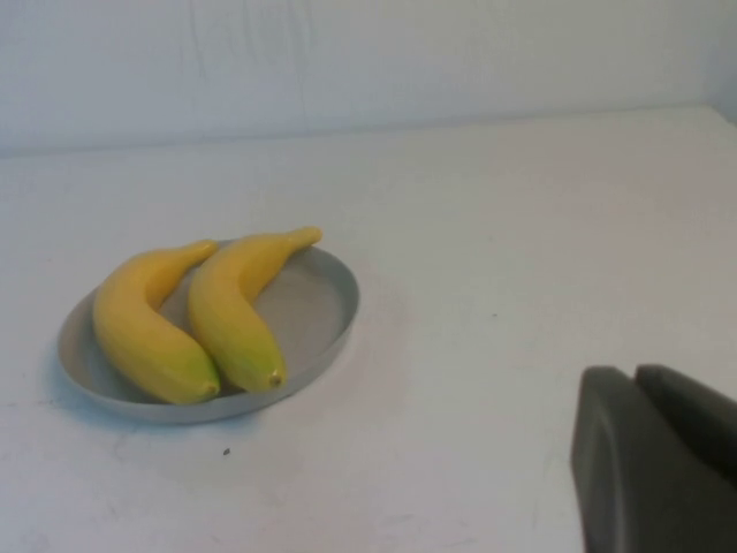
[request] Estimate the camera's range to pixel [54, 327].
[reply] 49.5 cm.
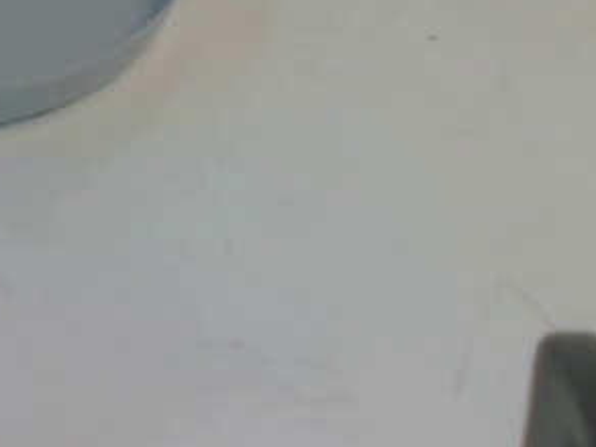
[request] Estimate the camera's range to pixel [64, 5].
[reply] 43.8 cm.
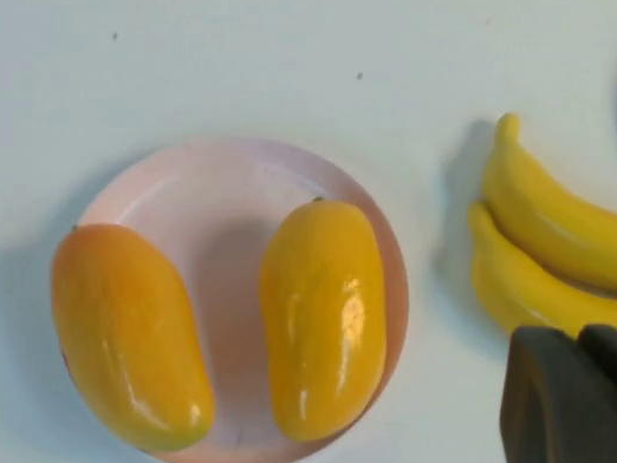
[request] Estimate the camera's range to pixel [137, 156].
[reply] 43.1 cm.
